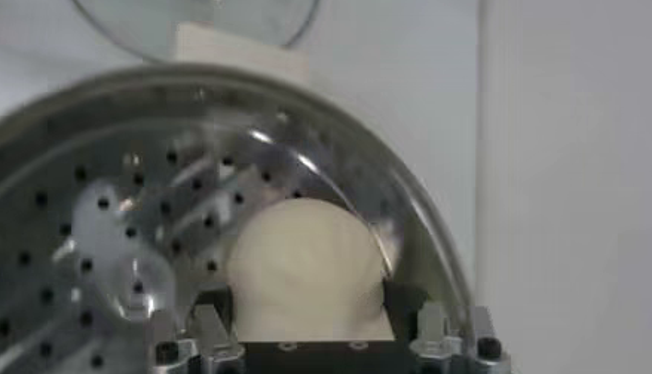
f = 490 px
<question>Is the point at (493, 288) nearer than 250 mm to the camera or not? Return a boolean.</question>
<answer>false</answer>
<question>Is the point at (590, 364) nearer than 930 mm to the camera or not? Return a boolean.</question>
<answer>true</answer>
<question>Is the point at (184, 186) nearer than 500 mm to the camera or not? Return a boolean.</question>
<answer>true</answer>
<question>Is the point at (143, 58) nearer than 670 mm to the camera or not? Return a boolean.</question>
<answer>true</answer>
